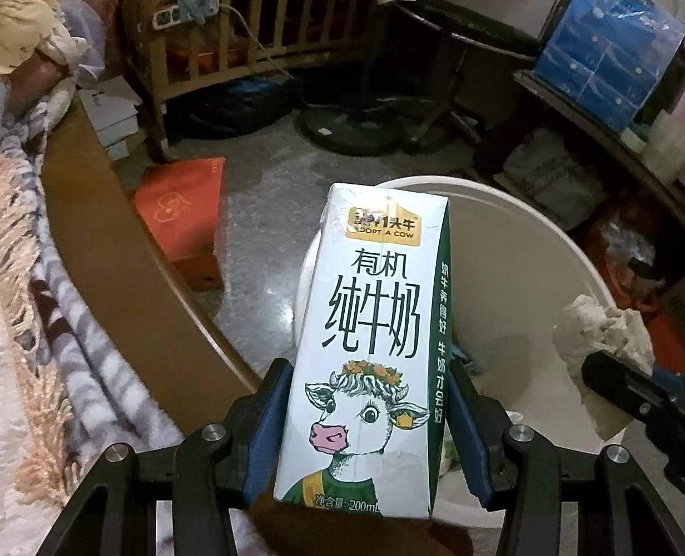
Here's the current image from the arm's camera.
Input: Looking at this photo, what's the depth of the milk carton at (375, 346) in millimetres? Just the number.
Output: 101
Input: What distance is the spot at pixel (88, 369) from the camera at in millimetres? Just the number.
Output: 128
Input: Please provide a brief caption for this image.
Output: Gripper holding a milk carton above a bin
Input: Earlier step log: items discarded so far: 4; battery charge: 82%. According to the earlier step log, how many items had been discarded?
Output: 4 items
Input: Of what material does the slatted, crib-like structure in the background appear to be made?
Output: Wood
Input: I need to know which of the spot at pixel (393, 143) and the spot at pixel (282, 314) is farther from the camera.
Output: spot at pixel (393, 143)
Input: What distance separates the spot at pixel (492, 341) from the camera in millimetres? Just the number.
Output: 378
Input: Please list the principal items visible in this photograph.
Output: A milk carton, black gripper fingers, a white bin, a red box, blankets, a wooden slatted frame and blue packages are in view.
